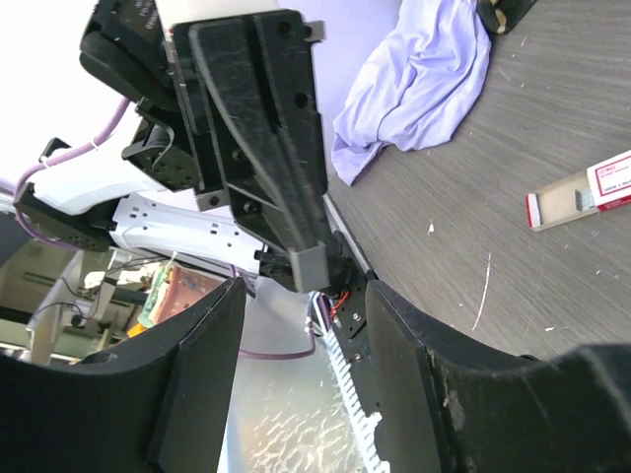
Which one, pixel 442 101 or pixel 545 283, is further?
pixel 442 101

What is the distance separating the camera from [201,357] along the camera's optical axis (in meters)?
0.09

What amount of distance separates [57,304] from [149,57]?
0.74m

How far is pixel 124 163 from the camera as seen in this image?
1.121ft

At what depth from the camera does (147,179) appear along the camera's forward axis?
353 millimetres

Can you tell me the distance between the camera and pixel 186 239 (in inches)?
19.39

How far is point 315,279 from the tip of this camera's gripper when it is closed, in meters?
0.01

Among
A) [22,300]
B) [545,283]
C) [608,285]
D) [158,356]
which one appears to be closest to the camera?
[158,356]

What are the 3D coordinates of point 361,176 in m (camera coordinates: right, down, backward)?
(0.089, -0.111, -0.674)

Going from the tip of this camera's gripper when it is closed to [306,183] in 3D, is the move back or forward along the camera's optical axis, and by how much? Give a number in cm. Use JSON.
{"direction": "forward", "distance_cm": 2.1}

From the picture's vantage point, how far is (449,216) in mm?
459

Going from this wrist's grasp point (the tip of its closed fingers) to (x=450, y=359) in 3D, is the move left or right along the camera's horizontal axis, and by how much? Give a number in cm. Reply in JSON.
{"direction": "right", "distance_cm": 2.8}

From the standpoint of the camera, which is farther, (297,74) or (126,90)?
(126,90)

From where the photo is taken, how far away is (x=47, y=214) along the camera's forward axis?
425 millimetres

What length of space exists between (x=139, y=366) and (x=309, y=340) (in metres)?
0.57

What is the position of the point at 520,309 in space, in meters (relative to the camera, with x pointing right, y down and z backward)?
(0.187, 0.061, -0.342)

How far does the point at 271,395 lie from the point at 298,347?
0.327 ft

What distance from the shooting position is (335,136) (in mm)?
695

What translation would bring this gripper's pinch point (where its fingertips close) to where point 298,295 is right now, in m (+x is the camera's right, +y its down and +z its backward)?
(-0.020, 0.082, -0.565)

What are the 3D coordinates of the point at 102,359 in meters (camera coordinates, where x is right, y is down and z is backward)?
(-0.039, 0.022, -0.071)

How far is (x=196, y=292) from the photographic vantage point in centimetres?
91.2

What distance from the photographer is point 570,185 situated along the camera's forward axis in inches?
13.07

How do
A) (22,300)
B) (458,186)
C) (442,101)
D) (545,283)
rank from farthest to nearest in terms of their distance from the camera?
1. (22,300)
2. (442,101)
3. (458,186)
4. (545,283)

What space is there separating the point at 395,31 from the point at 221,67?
22.04 inches

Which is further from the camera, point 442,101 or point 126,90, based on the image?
point 442,101

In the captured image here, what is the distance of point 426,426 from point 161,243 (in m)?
0.47

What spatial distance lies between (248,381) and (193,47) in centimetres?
69.4
